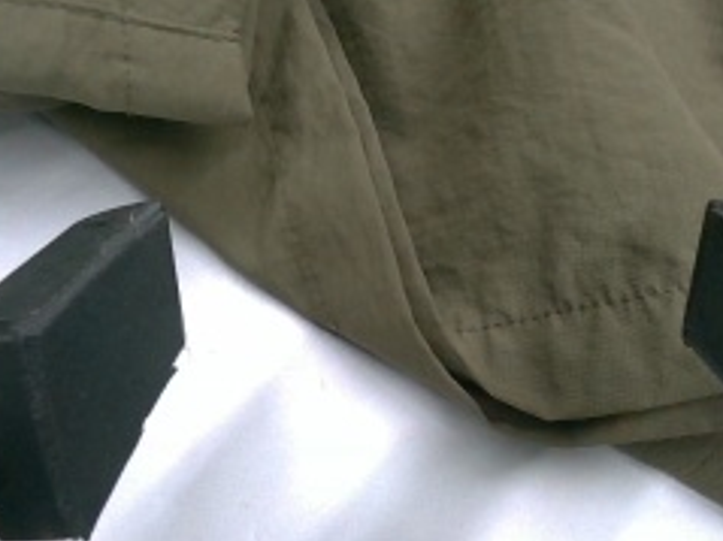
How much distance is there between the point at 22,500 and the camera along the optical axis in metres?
0.068

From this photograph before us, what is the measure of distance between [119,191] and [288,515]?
0.074 meters

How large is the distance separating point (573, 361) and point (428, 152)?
53 millimetres

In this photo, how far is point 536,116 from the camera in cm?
12.6

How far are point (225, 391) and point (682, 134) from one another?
95 millimetres

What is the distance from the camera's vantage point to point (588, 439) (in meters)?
0.125

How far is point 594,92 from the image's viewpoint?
12.4cm

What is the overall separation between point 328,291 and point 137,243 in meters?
0.049

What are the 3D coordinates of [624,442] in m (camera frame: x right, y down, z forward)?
(0.052, 0.034, 0.127)

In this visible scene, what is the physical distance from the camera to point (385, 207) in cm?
13.1

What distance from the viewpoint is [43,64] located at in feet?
0.357

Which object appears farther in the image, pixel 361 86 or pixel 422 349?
pixel 361 86

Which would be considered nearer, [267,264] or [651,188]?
[651,188]

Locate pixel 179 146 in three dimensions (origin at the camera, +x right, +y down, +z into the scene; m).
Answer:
(-0.038, -0.026, 0.141)

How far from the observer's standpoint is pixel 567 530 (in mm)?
121

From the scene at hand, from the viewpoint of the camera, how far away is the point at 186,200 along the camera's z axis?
14.0 cm

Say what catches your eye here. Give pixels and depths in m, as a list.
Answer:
- stitched hem [549,318]: 0.124 m
